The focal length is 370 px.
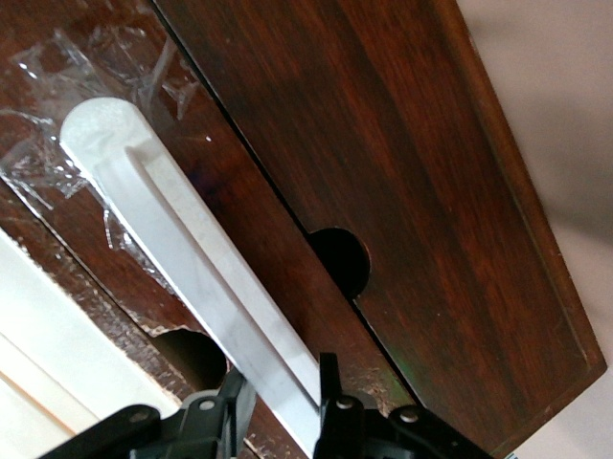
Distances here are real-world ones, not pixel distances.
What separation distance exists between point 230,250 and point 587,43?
6.08 inches

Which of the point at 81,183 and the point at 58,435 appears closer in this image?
the point at 81,183

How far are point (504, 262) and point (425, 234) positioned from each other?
5.6 cm

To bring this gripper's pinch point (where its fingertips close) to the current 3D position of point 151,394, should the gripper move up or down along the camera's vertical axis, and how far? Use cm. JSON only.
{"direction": "down", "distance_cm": 2.3}

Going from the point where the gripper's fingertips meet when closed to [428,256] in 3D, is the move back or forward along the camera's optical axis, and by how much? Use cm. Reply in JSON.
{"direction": "forward", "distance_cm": 2.9}

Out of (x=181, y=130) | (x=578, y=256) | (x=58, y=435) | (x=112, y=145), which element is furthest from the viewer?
(x=578, y=256)

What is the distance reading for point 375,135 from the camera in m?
0.168

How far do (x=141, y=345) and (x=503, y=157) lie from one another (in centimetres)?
19.8

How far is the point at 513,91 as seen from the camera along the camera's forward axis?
178mm

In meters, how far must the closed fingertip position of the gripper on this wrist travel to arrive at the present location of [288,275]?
0.034

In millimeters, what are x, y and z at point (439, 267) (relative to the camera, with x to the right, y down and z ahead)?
(69, 17, 196)

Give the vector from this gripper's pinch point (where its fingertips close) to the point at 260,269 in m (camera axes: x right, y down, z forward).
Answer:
(-0.010, -0.037, 0.001)

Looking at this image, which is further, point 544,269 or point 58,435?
point 544,269

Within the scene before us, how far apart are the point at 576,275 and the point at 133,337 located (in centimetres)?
24.3

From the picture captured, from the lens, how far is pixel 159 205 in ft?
0.406

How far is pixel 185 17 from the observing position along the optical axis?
0.446 feet

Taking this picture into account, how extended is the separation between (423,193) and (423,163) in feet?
0.049

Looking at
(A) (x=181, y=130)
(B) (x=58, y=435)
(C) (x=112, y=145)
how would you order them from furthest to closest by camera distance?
(B) (x=58, y=435)
(A) (x=181, y=130)
(C) (x=112, y=145)

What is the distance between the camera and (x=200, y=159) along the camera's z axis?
0.483 feet

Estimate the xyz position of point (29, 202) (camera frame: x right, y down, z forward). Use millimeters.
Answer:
(-103, -12, 136)

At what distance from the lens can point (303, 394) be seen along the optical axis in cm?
15.0

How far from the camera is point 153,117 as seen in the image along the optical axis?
0.458 ft

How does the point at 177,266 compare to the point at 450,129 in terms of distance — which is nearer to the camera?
the point at 177,266

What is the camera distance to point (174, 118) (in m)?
0.142

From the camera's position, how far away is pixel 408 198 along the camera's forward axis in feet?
0.594

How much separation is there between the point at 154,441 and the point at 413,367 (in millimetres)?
145

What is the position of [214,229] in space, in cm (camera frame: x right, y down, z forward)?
(-3.5, -0.2, 13.6)
